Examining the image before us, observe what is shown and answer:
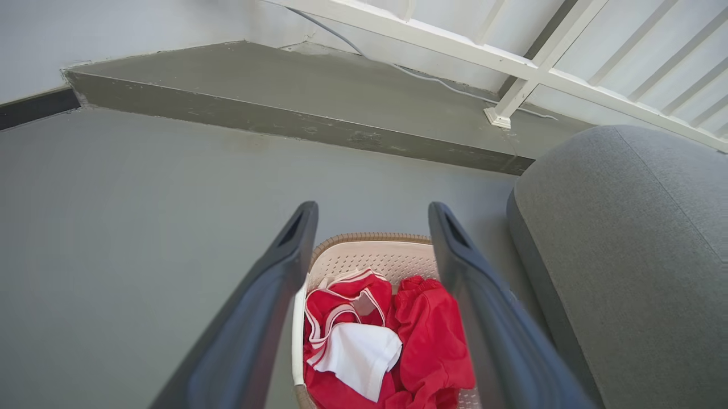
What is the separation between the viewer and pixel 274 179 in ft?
1.838

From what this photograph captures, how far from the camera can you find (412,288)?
1.496ft

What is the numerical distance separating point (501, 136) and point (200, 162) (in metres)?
0.769

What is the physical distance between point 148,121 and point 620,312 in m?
0.880

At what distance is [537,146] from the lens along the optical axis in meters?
0.830

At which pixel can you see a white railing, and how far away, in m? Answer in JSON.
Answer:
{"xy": [511, 63], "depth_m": 0.678}

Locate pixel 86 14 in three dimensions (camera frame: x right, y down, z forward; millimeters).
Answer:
(-463, -305, 431)

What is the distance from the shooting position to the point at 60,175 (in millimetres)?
436

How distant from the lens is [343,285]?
429 mm

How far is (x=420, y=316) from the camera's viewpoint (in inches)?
15.95

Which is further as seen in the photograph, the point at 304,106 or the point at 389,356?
the point at 304,106

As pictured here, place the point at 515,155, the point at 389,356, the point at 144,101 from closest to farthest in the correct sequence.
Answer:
the point at 389,356 → the point at 144,101 → the point at 515,155

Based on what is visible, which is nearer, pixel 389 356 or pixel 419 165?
pixel 389 356

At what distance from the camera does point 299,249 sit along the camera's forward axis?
8.5cm

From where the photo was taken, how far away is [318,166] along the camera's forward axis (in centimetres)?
61.4

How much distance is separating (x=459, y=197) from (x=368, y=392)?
0.484m

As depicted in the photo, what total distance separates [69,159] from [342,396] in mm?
589

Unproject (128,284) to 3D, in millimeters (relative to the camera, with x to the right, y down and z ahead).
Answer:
(-333, 127, 382)
